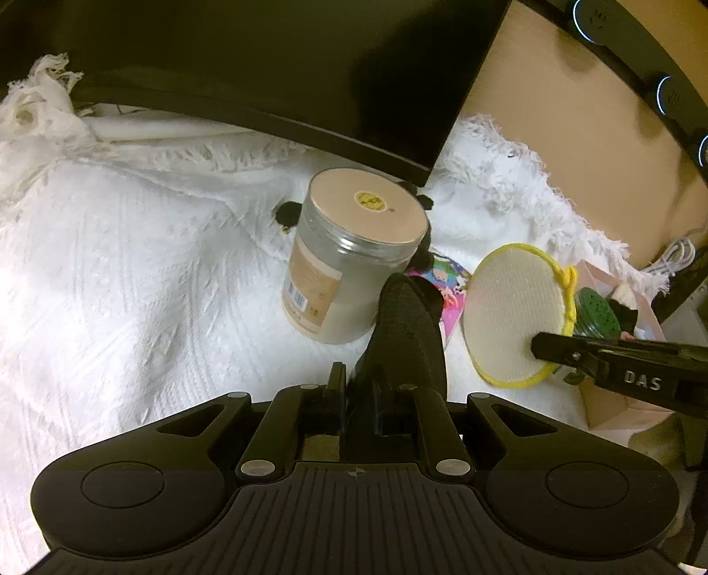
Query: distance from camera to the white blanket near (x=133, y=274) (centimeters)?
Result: Its depth is about 17.0 cm.
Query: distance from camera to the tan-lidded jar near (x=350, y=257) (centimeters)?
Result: Its depth is about 17.4 cm.
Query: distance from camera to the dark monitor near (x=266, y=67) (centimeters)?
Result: Its depth is about 19.3 cm.
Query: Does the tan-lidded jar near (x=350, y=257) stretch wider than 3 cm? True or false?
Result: true
